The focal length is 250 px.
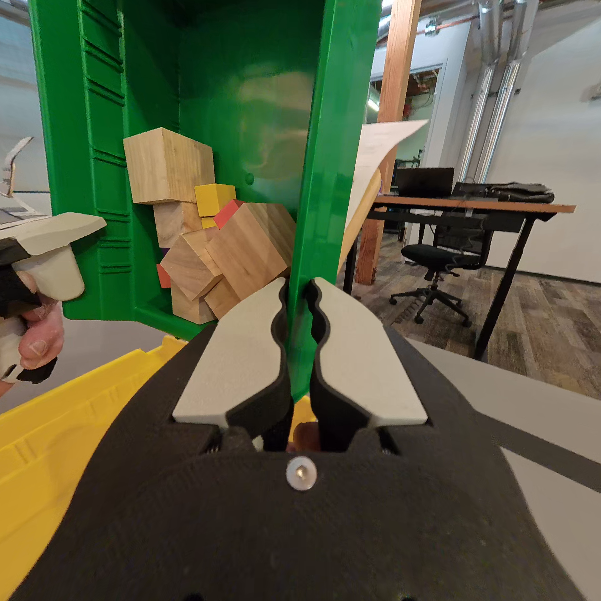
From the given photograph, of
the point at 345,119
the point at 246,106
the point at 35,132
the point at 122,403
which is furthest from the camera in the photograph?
the point at 35,132

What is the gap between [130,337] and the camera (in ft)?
1.617

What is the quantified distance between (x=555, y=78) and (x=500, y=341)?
129.98 inches

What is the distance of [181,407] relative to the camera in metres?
0.065

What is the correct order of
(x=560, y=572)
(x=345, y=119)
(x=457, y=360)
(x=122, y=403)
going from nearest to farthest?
(x=560, y=572)
(x=345, y=119)
(x=122, y=403)
(x=457, y=360)

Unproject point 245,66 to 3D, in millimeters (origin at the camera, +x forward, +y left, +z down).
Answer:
(194, 43, -180)

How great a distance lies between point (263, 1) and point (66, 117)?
163mm

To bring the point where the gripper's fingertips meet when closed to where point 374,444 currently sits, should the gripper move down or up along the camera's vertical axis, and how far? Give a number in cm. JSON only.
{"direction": "down", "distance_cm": 4.3}

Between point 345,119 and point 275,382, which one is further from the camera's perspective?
point 345,119

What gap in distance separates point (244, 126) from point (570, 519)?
46.1 centimetres

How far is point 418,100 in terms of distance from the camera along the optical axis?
3670mm

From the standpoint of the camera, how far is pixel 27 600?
1.50 inches

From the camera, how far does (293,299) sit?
0.405 feet

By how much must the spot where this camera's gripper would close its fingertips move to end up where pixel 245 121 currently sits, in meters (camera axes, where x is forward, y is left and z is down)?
(0.058, 0.044, -0.133)

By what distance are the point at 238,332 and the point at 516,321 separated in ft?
9.367

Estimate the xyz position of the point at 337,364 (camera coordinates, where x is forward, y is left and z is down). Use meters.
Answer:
(0.078, -0.011, 0.020)

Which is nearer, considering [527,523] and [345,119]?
[527,523]

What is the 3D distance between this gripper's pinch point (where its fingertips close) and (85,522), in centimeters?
11.7

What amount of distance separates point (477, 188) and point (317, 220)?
2392mm

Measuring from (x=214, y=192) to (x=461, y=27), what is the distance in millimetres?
4265

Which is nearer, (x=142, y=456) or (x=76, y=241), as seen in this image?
(x=142, y=456)

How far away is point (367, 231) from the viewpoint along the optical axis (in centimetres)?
269.6

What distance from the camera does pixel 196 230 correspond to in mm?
209

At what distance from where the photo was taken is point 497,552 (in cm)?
4.1

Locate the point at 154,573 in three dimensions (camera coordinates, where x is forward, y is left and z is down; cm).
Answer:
(3.8, 2.2, 4.1)

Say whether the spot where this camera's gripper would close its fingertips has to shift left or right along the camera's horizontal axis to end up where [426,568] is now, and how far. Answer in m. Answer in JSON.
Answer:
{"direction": "right", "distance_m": 0.019}

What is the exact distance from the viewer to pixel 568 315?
2.375 metres
